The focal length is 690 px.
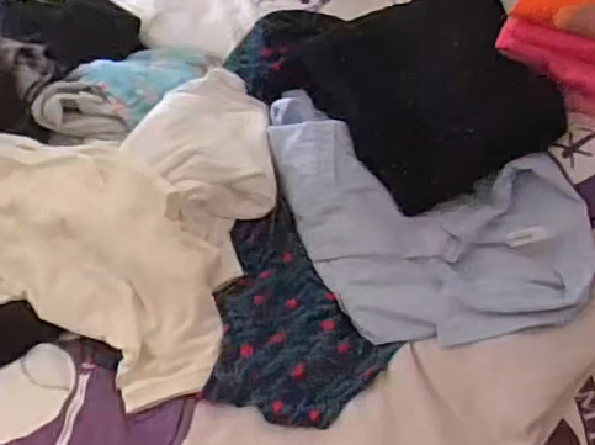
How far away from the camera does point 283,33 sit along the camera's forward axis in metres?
0.800

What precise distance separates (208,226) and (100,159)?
0.125m

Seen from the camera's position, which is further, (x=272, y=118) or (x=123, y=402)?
(x=272, y=118)

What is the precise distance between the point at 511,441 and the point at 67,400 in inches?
15.19

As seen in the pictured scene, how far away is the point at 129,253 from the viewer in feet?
2.110

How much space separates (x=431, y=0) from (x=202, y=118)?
28.7 centimetres

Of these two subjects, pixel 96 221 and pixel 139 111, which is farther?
pixel 139 111

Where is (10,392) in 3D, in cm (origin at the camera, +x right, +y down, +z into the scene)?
(-26.1, 15.5, 65.1)

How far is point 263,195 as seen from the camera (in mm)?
679

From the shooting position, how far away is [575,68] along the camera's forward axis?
2.078ft

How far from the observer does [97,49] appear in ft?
3.142

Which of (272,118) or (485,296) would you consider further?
(272,118)

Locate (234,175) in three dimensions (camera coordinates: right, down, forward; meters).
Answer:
(-0.060, -0.045, 0.670)

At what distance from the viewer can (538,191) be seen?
2.103 feet

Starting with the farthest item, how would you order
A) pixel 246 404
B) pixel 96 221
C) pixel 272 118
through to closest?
1. pixel 272 118
2. pixel 96 221
3. pixel 246 404

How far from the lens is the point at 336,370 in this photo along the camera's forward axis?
0.586 m

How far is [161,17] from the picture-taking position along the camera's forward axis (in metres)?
0.903

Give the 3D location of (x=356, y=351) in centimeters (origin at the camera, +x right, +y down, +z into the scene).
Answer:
(5.2, 11.3, 60.0)

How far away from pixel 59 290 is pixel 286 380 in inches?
9.66

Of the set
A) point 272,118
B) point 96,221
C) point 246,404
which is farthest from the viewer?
point 272,118

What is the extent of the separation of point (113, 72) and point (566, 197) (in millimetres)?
513

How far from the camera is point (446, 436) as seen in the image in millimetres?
534

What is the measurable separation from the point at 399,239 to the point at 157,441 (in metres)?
0.284
